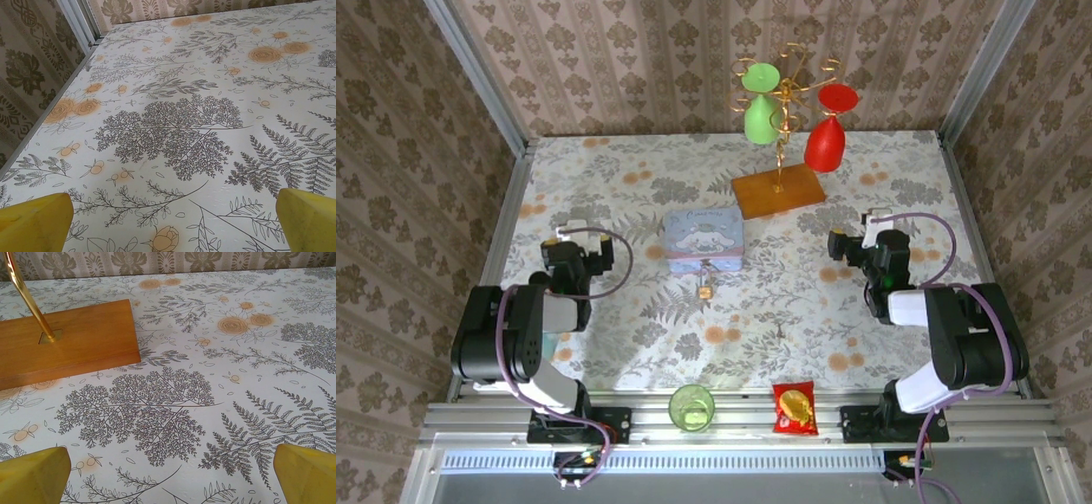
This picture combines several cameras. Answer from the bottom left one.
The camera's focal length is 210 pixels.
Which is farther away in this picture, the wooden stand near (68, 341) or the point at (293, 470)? the wooden stand near (68, 341)
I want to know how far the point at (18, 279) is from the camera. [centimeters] approx. 20.4 centimeters
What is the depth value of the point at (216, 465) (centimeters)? approx. 16.1 centimeters
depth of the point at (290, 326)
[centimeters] approx. 26.9 centimeters
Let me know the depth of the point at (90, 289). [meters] approx. 0.372 meters
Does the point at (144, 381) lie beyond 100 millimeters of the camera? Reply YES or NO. YES
